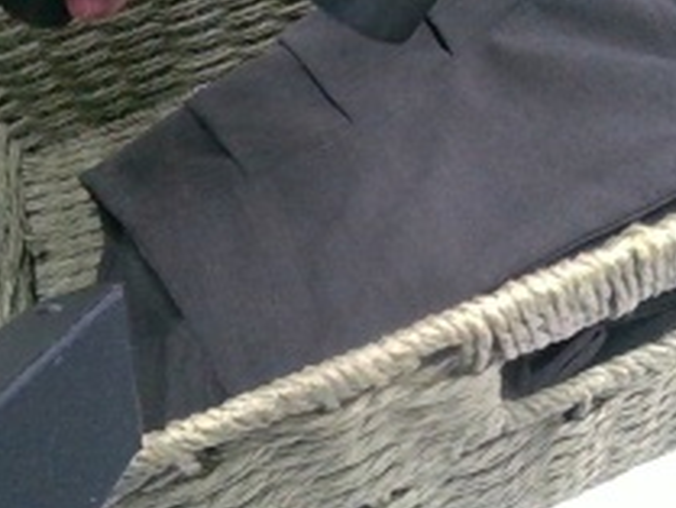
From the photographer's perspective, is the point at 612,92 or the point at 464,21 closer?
the point at 612,92

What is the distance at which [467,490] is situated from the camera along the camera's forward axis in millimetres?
174

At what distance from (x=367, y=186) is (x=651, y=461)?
0.129m

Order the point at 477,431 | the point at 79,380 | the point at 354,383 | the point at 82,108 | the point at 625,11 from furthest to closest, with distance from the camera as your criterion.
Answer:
1. the point at 82,108
2. the point at 625,11
3. the point at 477,431
4. the point at 354,383
5. the point at 79,380

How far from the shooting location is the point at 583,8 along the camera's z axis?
0.839 feet

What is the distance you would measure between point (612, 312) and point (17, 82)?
11.62 inches

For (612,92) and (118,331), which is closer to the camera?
(118,331)

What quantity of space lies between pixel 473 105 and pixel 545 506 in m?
0.139

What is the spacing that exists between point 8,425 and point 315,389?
63 millimetres

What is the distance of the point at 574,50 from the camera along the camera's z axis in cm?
24.7

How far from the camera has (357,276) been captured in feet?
0.672

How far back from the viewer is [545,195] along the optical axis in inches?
7.81

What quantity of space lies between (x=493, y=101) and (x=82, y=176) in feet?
0.520

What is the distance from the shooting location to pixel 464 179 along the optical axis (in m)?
0.226

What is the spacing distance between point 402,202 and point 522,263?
62 millimetres

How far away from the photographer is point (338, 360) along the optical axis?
126mm

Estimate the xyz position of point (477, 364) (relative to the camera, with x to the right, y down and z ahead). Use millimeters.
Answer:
(27, 21, 131)

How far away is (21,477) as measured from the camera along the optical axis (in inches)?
2.70

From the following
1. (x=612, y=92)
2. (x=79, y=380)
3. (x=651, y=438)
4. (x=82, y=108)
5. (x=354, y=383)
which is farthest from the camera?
(x=82, y=108)

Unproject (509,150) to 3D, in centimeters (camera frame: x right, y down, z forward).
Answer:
(5.7, -3.4, 23.0)

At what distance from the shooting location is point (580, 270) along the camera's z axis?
0.412 ft

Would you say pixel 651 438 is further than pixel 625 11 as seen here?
No

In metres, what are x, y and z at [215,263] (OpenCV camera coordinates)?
(-0.039, 0.003, 0.231)
